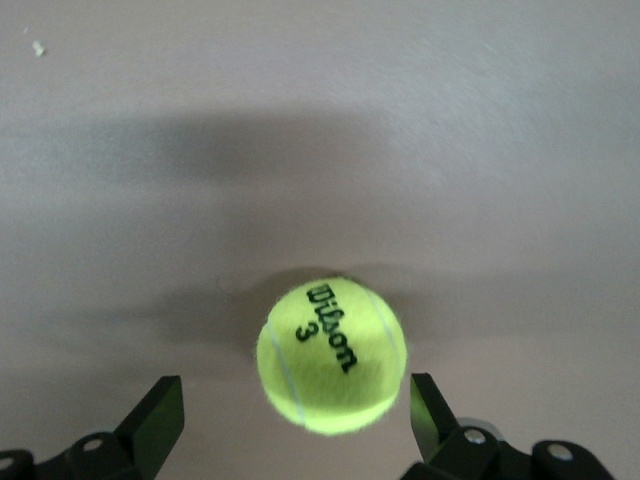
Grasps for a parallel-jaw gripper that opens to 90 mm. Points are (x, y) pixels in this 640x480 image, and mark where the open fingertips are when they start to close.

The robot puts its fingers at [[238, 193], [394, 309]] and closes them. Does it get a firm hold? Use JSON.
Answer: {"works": false, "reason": "finger_hits_object"}

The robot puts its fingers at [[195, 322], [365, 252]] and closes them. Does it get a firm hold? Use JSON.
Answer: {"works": false, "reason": "slips"}

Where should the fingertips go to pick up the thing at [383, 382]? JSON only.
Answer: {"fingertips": [[236, 341], [427, 348]]}

